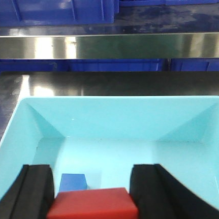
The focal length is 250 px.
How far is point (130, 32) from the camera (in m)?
0.52
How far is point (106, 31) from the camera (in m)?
0.54
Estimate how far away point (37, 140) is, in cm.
45.3
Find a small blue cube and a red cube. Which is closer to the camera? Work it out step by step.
Small blue cube: pixel (73, 181), depth ≈ 36.5 cm
Red cube: pixel (93, 216), depth ≈ 8.7 cm
Compare the depths: 8.7 < 36.5
Answer: red cube
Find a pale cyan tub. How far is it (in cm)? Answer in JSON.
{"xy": [4, 152], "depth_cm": 34.5}
